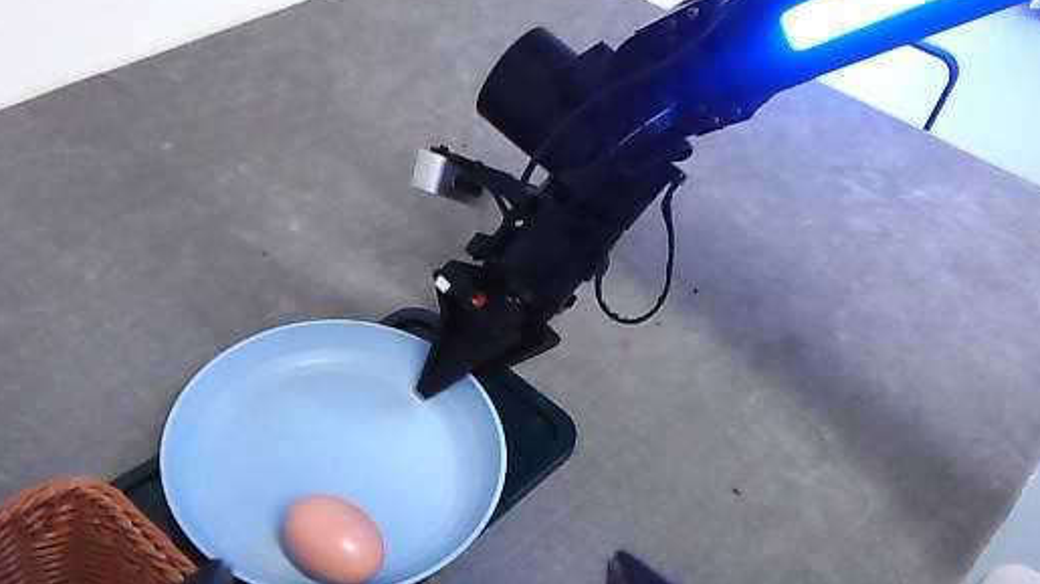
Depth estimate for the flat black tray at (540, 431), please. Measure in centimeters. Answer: 60
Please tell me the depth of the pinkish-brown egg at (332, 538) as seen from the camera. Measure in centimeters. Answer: 49
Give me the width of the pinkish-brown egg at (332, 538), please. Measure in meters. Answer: 0.06
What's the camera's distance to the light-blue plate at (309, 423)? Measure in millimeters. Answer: 589
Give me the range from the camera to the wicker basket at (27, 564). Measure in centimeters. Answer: 47
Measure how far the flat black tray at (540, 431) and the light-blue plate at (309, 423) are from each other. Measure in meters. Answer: 0.15
